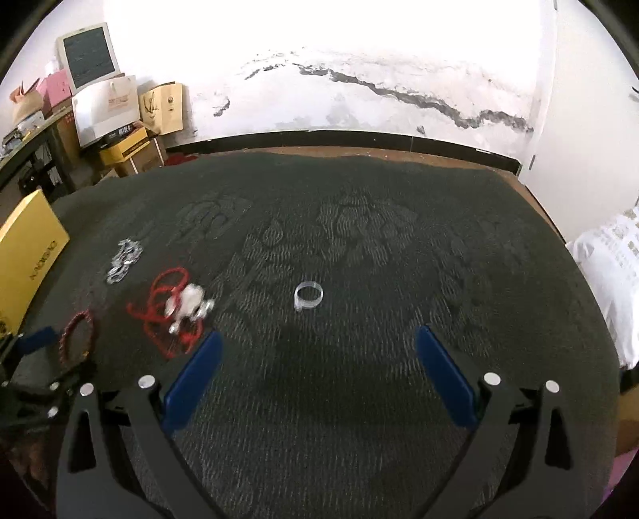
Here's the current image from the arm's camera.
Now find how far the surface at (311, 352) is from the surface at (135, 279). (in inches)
6.9 in.
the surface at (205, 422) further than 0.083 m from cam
Yes.
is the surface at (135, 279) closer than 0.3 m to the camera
Yes.
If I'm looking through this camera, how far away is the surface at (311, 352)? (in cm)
13.8 cm.
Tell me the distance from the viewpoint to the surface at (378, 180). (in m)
0.261 m.
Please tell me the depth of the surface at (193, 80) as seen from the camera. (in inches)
41.4 in.
